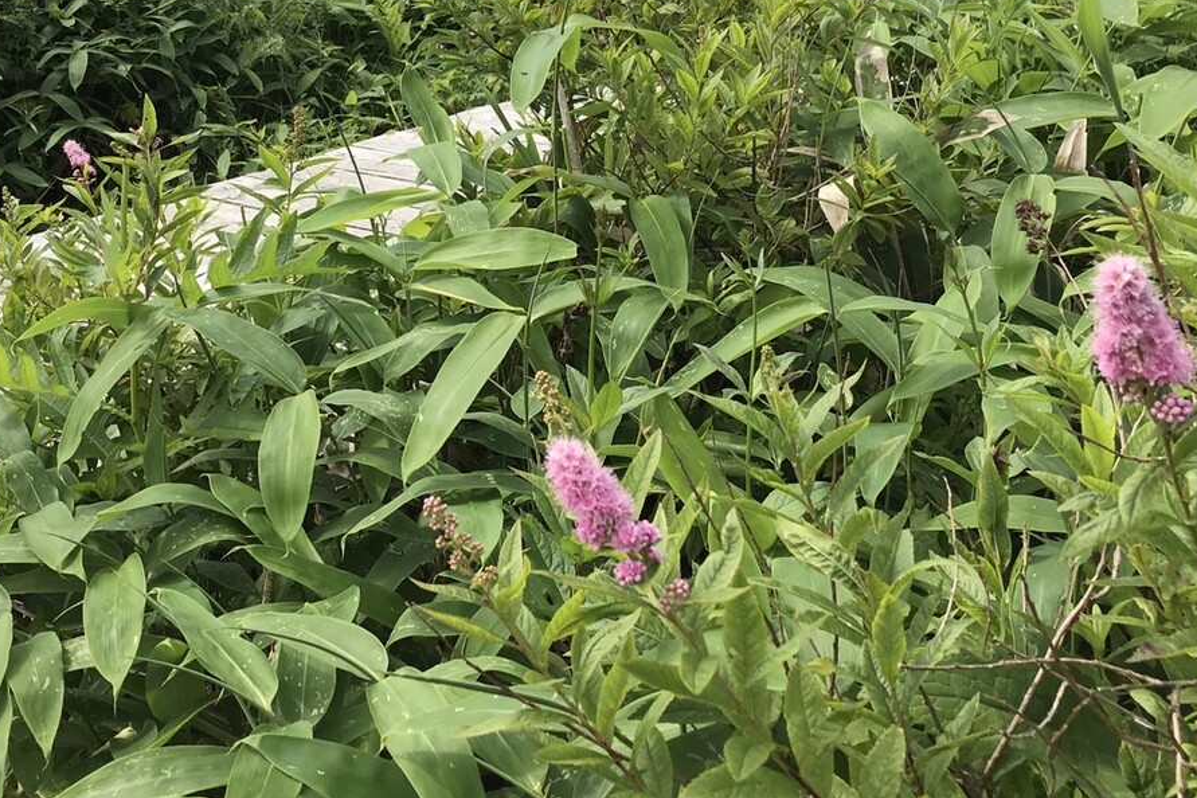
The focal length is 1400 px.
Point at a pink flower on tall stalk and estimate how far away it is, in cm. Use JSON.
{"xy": [601, 508], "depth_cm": 74.2}
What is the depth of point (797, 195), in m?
1.572
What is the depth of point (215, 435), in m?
1.325
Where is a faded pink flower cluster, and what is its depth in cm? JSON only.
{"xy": [1138, 336], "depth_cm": 65.2}
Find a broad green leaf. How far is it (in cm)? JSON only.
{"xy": [144, 779], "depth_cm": 108.2}
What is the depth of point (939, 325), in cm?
131.8
